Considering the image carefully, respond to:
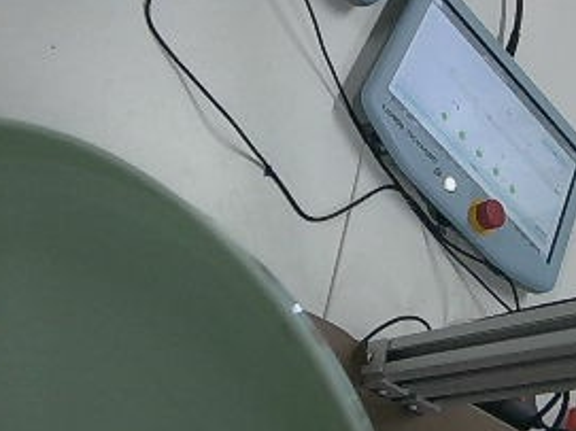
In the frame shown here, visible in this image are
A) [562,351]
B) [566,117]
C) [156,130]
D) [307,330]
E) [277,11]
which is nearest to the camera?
[307,330]

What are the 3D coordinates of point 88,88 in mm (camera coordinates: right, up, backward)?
(-147, 94, -735)

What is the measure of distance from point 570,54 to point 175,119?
23.78 inches

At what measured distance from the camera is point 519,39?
1.11 metres

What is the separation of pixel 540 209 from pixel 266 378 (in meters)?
0.83

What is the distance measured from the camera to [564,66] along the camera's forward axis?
116.3 cm

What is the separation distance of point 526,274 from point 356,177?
209 millimetres

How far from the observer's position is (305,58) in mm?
886

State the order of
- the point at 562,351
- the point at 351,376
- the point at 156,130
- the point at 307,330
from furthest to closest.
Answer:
the point at 156,130 > the point at 351,376 > the point at 562,351 > the point at 307,330

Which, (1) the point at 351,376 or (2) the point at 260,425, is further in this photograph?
(1) the point at 351,376

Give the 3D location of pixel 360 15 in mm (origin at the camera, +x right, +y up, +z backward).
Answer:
(70, 194, -951)

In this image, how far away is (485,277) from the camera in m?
0.97

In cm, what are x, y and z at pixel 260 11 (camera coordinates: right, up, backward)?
(-2.4, 17.9, -86.4)

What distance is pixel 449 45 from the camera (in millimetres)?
978

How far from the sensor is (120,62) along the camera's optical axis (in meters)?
0.76

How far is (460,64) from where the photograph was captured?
0.98 metres

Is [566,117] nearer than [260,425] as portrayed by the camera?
No

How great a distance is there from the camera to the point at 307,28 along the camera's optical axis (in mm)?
897

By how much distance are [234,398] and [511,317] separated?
0.40 metres

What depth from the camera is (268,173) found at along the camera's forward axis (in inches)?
32.55

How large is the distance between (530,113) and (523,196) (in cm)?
10.1

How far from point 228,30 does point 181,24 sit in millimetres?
47

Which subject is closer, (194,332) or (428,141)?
(194,332)
